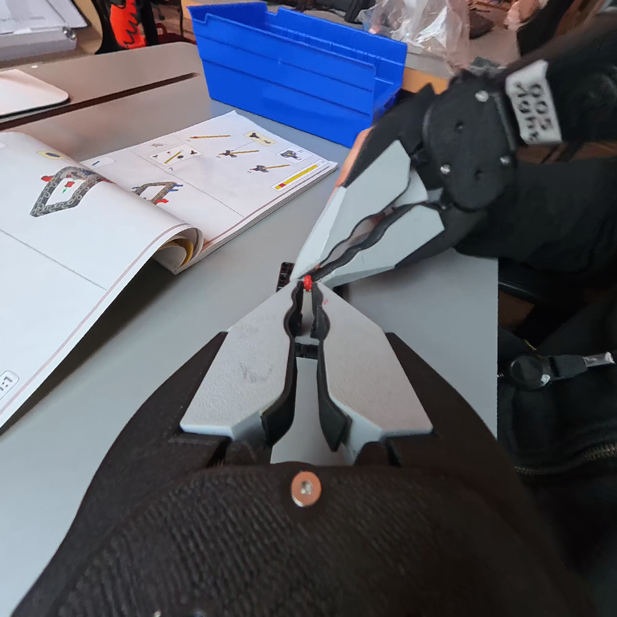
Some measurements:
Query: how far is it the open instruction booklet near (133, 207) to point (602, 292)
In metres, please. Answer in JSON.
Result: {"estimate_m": 0.52}
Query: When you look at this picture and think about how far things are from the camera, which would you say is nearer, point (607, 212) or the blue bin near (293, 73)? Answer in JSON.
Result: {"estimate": "point (607, 212)"}
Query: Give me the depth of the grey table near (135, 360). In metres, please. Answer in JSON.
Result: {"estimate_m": 0.17}
